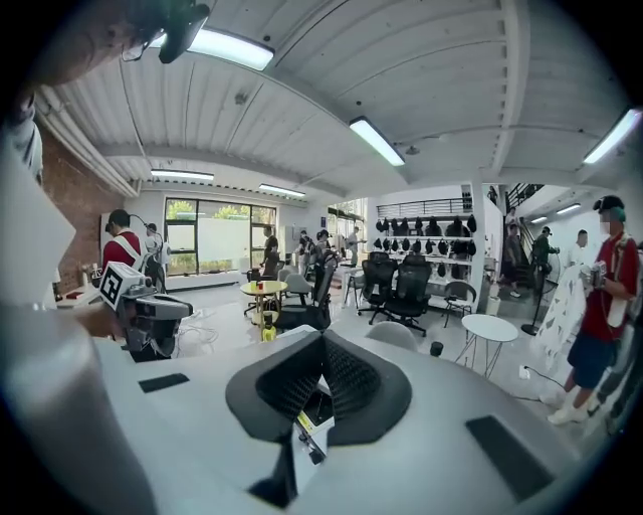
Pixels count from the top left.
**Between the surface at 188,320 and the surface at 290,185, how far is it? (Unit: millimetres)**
The distance is about 3812 millimetres.

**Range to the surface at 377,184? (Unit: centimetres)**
It's roughly 358.5 centimetres from the lens.

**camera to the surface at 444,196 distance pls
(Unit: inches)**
I'd estimate 249.8 inches.

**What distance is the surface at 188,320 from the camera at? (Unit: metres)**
Somewhere near 1.912 metres.

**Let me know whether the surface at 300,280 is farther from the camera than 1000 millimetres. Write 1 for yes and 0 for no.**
1

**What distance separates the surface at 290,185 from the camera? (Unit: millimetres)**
The surface at 290,185 sits about 3860 millimetres away.

